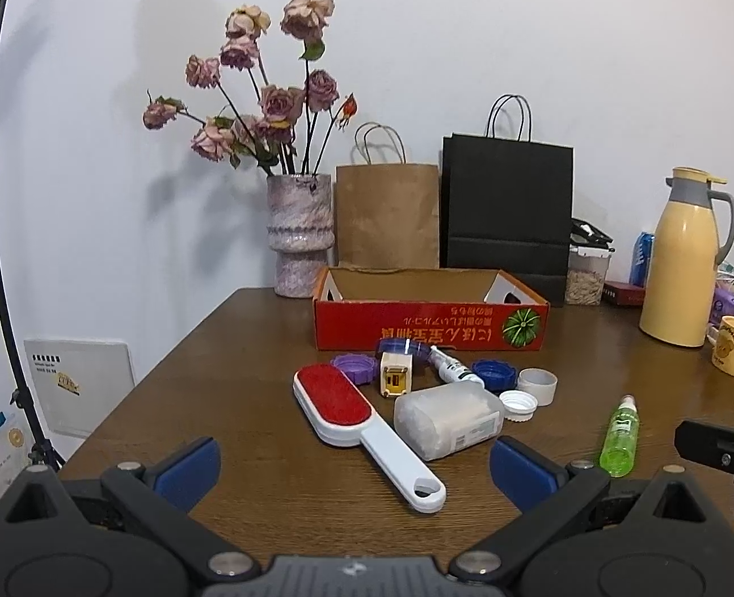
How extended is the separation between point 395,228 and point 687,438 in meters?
0.704

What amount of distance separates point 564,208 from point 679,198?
0.779 ft

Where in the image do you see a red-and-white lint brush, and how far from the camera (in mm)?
(359, 423), 349 mm

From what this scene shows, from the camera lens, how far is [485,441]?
1.189 ft

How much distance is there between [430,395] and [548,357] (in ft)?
0.903

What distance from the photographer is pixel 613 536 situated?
0.057 m

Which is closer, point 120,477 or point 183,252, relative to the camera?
point 120,477

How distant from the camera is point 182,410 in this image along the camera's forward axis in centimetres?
40.4

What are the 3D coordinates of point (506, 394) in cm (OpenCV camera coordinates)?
(14.6, 9.7, 41.6)

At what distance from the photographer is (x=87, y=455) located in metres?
0.311

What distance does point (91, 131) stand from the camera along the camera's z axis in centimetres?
81.9

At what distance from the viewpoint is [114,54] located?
76.5cm

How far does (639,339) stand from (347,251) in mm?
582

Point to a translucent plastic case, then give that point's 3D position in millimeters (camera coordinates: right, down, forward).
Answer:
(447,420), at (67, 99, 334)

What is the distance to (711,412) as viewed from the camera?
38.2cm

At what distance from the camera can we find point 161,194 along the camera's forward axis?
0.869 metres

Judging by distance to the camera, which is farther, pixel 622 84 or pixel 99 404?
pixel 99 404

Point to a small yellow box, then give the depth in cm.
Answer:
(394, 375), 43.5 cm

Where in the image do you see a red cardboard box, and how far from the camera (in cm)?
(433, 326), 55.4 cm

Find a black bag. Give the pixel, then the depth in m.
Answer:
[506, 213], 0.762 m

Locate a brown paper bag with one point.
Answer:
(387,218)

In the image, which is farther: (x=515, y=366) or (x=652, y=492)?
(x=515, y=366)

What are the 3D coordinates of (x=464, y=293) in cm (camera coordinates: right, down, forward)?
(18.2, -1.0, 77.5)
